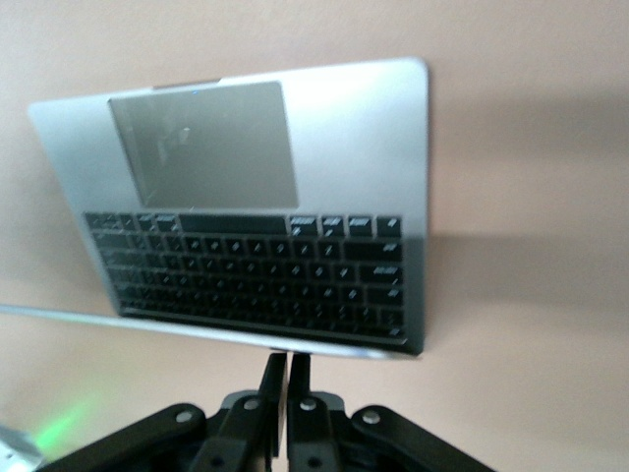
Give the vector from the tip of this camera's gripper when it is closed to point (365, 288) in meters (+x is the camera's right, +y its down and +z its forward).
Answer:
(0.046, -0.022, 0.116)

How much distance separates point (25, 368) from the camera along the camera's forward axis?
1.674ft

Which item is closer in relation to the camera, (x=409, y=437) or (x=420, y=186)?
(x=409, y=437)

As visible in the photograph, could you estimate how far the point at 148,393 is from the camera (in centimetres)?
44.6

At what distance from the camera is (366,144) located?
0.758ft

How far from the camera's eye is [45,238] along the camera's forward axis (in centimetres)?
37.0

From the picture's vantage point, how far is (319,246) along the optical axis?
0.898 ft

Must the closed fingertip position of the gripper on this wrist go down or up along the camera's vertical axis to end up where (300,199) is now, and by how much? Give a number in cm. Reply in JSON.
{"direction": "up", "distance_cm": 8.6}

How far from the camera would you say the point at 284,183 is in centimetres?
25.8

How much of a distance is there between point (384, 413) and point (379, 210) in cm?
15.7

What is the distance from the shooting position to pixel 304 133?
23.9 centimetres

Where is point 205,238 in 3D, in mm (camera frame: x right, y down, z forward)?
(-88, 1, 301)

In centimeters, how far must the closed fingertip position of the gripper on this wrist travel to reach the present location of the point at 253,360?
21.3

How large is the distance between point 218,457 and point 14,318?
1.672 ft

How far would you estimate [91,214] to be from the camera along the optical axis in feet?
1.085

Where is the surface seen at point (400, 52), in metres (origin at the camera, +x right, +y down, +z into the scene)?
(0.046, -0.103, 0.210)

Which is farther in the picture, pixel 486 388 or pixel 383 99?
pixel 486 388

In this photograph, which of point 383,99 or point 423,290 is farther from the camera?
point 423,290

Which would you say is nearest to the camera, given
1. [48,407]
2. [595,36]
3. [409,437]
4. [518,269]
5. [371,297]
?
[409,437]

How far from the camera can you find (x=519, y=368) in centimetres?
28.1

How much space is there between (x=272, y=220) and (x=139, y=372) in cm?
28.4

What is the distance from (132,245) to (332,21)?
0.802 feet

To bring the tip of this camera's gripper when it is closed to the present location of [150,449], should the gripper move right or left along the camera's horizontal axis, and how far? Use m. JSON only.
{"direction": "left", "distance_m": 0.032}

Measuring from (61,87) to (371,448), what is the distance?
32.4 centimetres

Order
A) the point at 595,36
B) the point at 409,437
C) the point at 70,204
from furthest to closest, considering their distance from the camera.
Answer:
1. the point at 70,204
2. the point at 595,36
3. the point at 409,437

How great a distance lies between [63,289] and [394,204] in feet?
1.192

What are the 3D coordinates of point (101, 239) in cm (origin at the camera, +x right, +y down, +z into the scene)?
(-19.4, 0.2, 34.1)
